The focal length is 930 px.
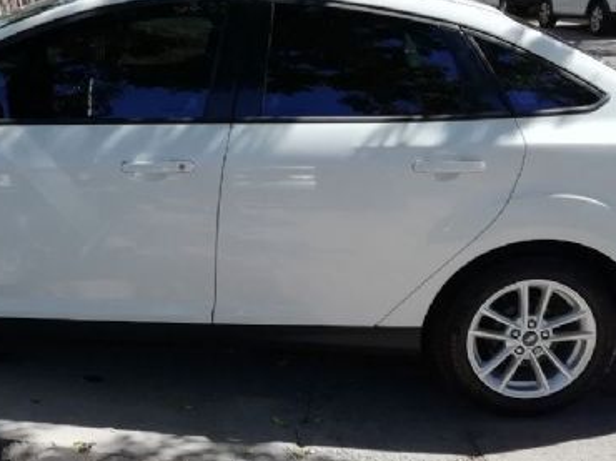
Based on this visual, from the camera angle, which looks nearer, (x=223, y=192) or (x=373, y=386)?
(x=223, y=192)

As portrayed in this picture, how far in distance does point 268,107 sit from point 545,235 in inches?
46.5

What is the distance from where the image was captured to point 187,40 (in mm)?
3656

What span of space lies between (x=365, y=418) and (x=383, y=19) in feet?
5.38

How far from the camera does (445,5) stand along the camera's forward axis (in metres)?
3.83

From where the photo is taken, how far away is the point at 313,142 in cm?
357

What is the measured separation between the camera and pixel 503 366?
3.90 m

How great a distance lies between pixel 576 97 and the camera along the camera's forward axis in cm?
377

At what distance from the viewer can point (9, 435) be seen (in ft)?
11.1

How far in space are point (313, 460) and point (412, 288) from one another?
772 millimetres

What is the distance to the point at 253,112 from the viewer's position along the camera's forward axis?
11.9ft

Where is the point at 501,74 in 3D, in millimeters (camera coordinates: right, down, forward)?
(769, -623, 3740)

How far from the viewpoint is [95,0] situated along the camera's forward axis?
3655 mm

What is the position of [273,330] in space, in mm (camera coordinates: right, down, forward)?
(-139, 402, 3751)

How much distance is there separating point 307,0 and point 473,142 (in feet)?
2.85

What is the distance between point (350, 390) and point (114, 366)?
1073 mm

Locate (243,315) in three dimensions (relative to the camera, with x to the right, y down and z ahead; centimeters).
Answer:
(-26, 34, 372)

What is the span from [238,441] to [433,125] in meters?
1.44

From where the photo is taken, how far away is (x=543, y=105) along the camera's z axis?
12.3ft
